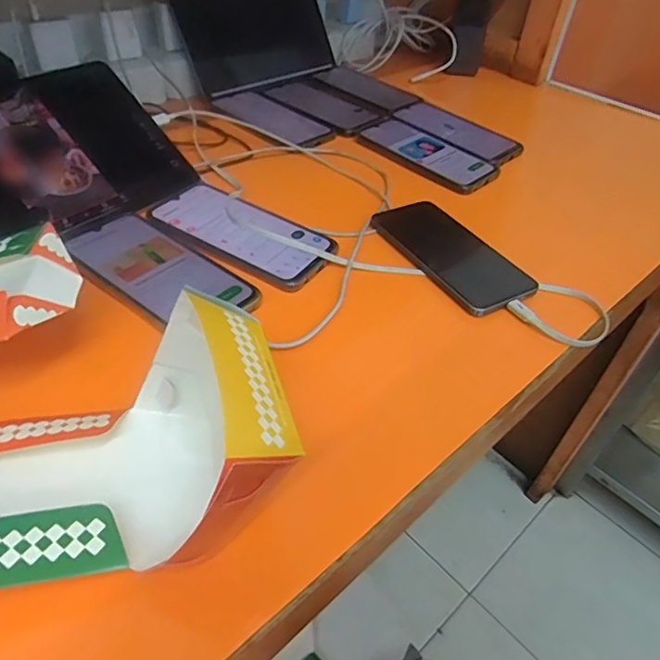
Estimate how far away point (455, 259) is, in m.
0.498
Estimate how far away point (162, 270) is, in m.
0.439
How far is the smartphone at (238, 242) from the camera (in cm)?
49.4
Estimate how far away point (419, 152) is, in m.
0.652
